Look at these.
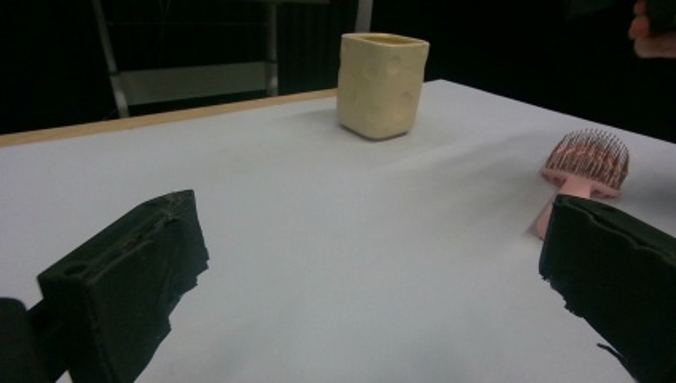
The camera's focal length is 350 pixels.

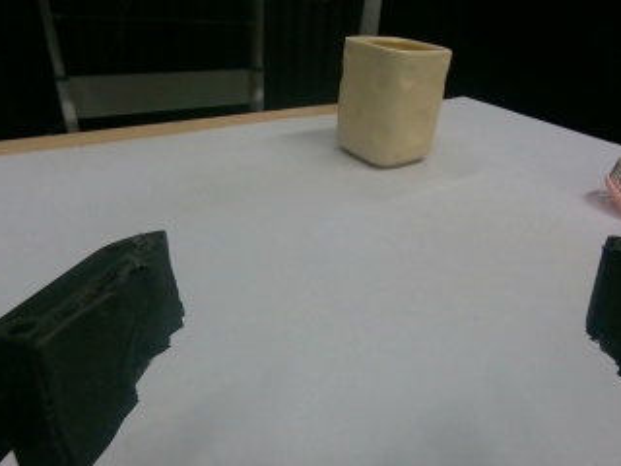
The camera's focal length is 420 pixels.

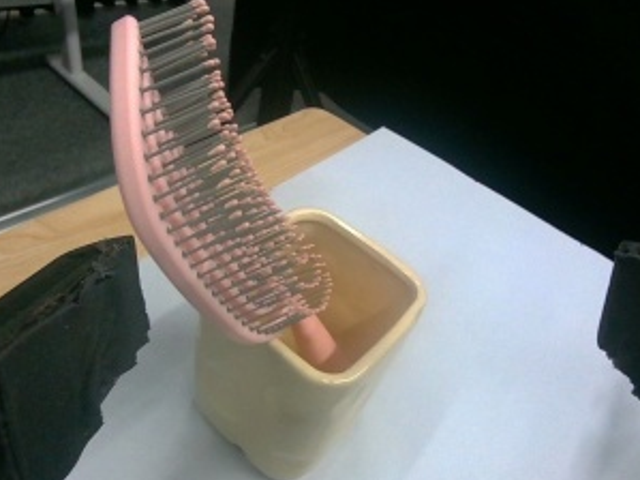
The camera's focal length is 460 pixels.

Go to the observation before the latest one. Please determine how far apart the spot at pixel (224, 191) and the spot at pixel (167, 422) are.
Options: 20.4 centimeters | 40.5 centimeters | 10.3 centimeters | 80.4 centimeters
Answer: 20.4 centimeters
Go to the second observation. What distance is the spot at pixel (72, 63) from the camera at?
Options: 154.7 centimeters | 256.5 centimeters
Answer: 154.7 centimeters
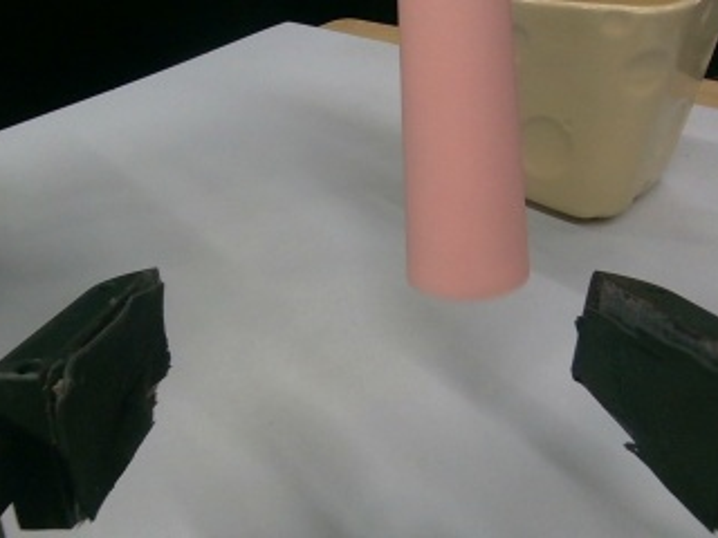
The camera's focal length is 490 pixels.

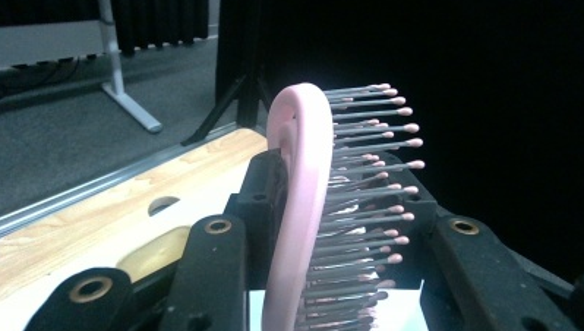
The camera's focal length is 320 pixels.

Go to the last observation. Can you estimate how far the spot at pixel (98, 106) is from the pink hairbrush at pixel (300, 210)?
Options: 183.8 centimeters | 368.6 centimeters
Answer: 183.8 centimeters
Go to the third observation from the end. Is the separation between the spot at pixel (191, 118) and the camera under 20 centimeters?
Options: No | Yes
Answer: Yes
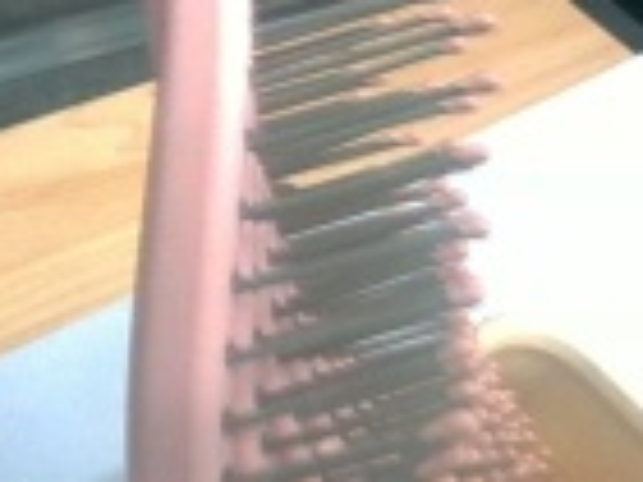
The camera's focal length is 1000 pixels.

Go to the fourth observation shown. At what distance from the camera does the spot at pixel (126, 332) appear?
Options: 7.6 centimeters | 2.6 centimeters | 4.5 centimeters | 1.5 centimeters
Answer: 7.6 centimeters
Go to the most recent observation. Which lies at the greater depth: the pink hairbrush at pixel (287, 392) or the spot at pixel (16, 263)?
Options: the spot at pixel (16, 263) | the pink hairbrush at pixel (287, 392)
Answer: the spot at pixel (16, 263)
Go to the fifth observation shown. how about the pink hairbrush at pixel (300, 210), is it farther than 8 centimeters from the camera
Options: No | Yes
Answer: No
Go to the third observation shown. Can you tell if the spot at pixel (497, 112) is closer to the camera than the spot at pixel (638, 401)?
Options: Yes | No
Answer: No
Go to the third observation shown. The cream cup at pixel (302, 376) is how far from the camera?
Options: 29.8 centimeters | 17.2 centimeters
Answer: 17.2 centimeters
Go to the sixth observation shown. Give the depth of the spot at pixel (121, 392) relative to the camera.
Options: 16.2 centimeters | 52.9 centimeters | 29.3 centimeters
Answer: 29.3 centimeters
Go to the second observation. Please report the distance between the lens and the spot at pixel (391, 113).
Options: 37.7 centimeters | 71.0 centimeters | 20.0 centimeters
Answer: 37.7 centimeters
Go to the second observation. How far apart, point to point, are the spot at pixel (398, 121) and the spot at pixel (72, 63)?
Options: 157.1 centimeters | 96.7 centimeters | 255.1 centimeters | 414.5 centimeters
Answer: 157.1 centimeters
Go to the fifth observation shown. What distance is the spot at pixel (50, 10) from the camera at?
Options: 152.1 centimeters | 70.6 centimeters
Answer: 152.1 centimeters
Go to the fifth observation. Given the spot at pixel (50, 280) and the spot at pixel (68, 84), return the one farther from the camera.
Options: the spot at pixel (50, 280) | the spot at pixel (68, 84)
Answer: the spot at pixel (68, 84)
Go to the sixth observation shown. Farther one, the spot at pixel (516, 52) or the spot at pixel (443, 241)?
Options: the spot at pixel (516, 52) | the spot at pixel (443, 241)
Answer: the spot at pixel (516, 52)
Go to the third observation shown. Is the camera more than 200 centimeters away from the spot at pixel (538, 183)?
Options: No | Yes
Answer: No
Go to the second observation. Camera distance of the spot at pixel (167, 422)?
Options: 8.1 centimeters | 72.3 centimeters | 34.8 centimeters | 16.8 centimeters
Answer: 16.8 centimeters
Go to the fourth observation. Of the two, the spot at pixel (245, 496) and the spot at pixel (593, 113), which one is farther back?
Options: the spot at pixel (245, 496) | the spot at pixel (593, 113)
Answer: the spot at pixel (593, 113)
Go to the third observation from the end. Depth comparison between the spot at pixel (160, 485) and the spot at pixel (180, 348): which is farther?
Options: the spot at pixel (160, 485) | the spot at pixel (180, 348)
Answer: the spot at pixel (180, 348)
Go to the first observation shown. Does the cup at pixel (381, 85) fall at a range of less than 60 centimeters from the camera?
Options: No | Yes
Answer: Yes
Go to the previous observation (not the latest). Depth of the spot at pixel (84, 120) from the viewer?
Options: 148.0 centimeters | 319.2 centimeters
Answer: 148.0 centimeters
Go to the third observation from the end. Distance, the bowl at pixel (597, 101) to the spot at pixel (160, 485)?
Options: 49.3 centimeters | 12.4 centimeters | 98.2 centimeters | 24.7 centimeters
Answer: 24.7 centimeters
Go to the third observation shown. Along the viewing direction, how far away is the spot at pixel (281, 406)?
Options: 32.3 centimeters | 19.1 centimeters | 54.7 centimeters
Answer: 19.1 centimeters
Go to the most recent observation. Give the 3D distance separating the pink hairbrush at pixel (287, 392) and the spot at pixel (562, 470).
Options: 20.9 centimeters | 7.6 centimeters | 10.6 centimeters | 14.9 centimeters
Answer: 14.9 centimeters
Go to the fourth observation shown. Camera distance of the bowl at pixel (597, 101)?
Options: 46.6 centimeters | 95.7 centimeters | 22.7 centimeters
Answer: 22.7 centimeters
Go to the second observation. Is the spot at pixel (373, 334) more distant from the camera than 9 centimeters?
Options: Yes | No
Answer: Yes
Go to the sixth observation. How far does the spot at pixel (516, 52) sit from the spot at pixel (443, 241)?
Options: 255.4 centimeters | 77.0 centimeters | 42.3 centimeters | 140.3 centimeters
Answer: 42.3 centimeters
